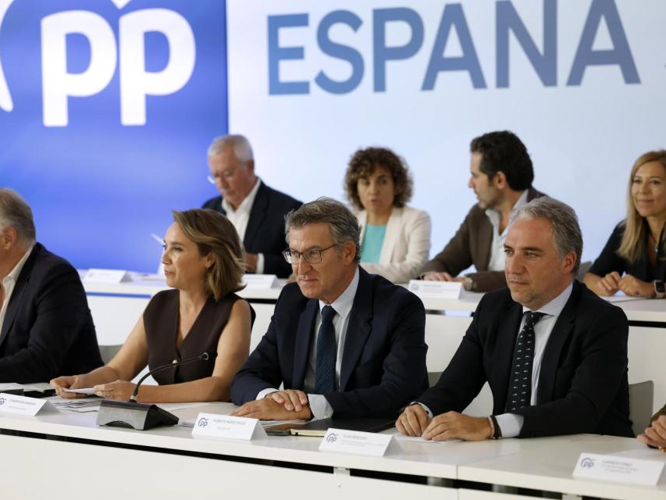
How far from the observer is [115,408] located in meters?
5.14

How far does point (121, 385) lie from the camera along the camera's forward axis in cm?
597

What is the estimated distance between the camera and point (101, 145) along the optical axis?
51.4 feet

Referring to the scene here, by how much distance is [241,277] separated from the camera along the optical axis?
690 centimetres

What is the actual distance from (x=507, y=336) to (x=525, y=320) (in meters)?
0.07

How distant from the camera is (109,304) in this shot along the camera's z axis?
10641 mm

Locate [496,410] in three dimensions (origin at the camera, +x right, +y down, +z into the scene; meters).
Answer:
(0.46, 0.45, 5.41)

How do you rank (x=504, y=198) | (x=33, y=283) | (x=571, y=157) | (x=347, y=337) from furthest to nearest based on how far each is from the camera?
(x=571, y=157) → (x=504, y=198) → (x=33, y=283) → (x=347, y=337)

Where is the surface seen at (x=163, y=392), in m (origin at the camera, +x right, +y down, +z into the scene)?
(-0.53, 0.45, 6.11)

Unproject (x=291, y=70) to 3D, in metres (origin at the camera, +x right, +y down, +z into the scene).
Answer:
(-0.31, -1.32, 14.36)

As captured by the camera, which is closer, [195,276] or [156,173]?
[195,276]

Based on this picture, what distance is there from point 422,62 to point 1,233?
6.64 meters

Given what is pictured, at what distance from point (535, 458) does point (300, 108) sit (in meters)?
10.3

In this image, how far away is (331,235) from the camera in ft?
19.3

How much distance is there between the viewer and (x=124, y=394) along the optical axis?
19.5 feet

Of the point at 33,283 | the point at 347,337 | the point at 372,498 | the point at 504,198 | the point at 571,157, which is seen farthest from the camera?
the point at 571,157

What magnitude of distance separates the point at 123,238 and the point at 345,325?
971 cm

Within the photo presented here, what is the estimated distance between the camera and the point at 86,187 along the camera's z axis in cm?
1582

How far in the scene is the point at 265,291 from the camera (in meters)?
9.45

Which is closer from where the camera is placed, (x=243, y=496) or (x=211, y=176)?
(x=243, y=496)

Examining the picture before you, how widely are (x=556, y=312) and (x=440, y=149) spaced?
8.35 metres

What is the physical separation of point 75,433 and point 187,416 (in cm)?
45

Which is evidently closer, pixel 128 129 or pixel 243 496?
pixel 243 496
